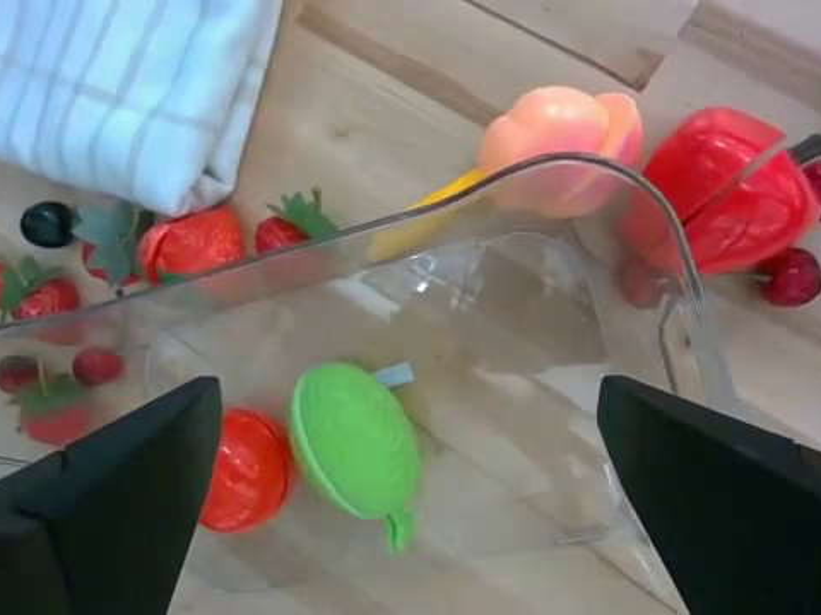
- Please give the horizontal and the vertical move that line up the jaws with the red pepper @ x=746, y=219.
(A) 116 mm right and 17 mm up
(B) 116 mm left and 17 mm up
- A
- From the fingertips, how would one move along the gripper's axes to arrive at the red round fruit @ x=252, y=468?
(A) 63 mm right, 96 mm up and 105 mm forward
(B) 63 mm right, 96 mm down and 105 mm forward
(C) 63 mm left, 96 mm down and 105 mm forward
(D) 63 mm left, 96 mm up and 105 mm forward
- C
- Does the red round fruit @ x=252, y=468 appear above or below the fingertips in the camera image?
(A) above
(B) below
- B
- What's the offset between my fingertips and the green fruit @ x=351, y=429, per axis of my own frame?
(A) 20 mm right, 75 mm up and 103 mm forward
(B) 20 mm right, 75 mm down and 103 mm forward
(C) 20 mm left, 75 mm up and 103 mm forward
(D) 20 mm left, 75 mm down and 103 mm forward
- D
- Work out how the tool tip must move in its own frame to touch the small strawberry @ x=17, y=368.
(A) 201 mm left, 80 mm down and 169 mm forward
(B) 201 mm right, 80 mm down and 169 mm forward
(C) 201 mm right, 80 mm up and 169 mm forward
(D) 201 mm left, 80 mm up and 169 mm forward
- A
